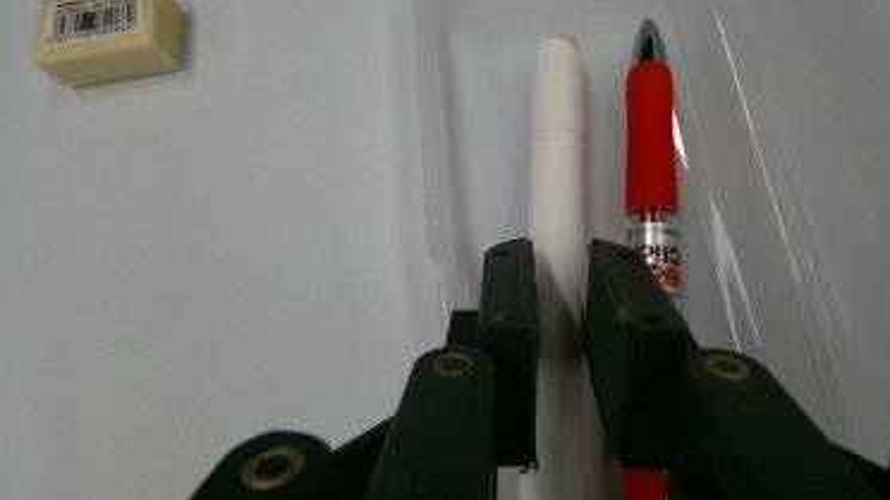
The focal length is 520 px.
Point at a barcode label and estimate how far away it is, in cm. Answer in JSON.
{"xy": [89, 17], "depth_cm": 14.1}
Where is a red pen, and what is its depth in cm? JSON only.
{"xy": [654, 194], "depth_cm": 11.5}
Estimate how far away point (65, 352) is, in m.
0.124
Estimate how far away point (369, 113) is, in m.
0.141
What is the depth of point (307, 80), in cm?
14.6
